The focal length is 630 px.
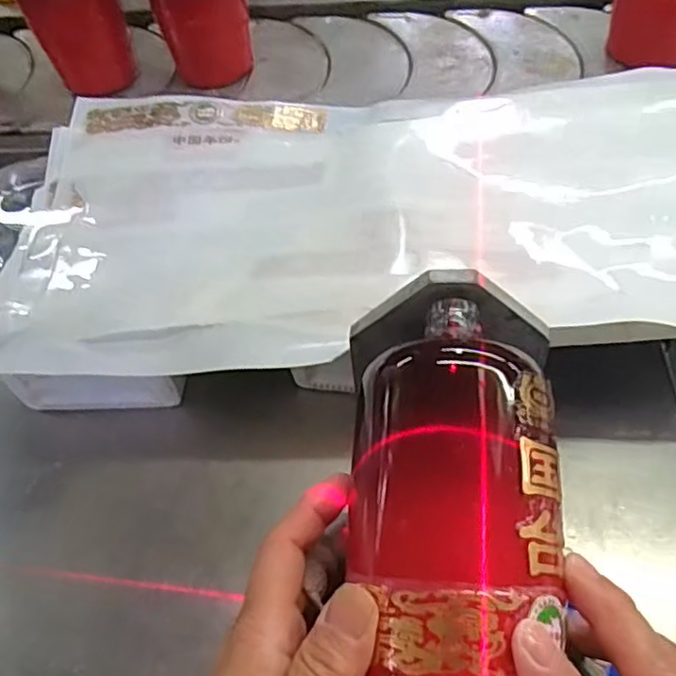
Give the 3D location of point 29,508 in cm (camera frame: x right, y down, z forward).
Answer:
(-18.4, 10.2, 37.9)

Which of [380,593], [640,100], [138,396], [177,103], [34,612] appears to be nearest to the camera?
[380,593]

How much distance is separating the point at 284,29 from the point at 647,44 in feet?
1.10

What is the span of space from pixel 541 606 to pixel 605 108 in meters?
0.38

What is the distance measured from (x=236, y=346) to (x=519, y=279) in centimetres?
17.5

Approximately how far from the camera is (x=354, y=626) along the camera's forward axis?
8.39 inches

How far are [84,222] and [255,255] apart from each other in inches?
5.68

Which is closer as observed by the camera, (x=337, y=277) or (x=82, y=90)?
(x=337, y=277)

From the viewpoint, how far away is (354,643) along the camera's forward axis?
211 mm

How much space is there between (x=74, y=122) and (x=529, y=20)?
42.6 cm

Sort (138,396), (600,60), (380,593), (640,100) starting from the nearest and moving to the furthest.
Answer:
1. (380,593)
2. (138,396)
3. (640,100)
4. (600,60)

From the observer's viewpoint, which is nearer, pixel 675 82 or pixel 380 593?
pixel 380 593

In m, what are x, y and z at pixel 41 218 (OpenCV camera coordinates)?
(-0.216, -0.087, 0.464)

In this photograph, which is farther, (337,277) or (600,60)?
(600,60)

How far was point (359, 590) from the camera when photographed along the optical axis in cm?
21.8

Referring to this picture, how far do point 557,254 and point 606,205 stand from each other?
5.6cm

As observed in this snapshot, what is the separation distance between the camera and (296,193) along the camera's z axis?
0.45 metres

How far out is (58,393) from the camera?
40.8cm

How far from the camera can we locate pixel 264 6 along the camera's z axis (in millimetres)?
647

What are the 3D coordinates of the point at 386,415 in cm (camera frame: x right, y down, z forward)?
(2.0, 3.2, 25.9)

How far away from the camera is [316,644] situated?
0.21 metres

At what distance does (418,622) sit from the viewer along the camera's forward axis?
0.21 m

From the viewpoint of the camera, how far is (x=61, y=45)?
0.56 meters
